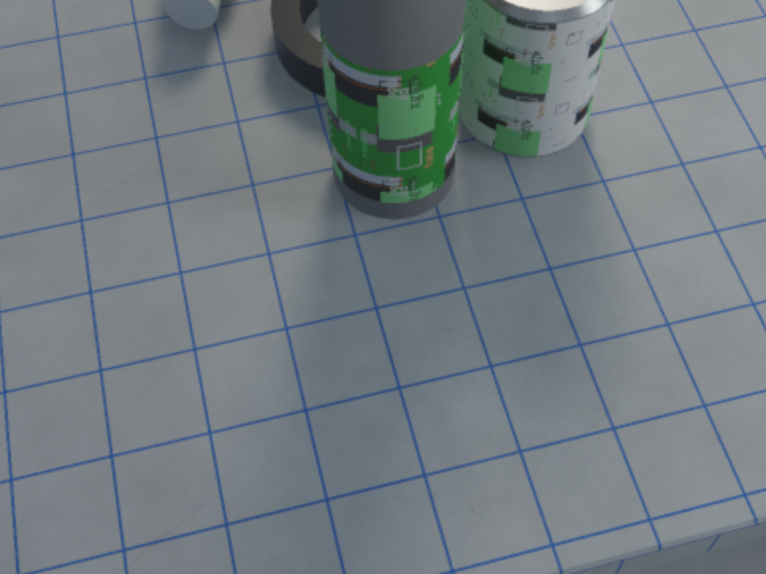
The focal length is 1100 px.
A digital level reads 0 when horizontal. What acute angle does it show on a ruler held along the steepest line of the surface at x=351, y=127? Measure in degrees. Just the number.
90
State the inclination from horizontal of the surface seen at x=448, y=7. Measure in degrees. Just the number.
63
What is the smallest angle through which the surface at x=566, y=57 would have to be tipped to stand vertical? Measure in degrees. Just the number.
0
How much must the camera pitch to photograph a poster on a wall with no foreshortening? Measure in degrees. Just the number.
58
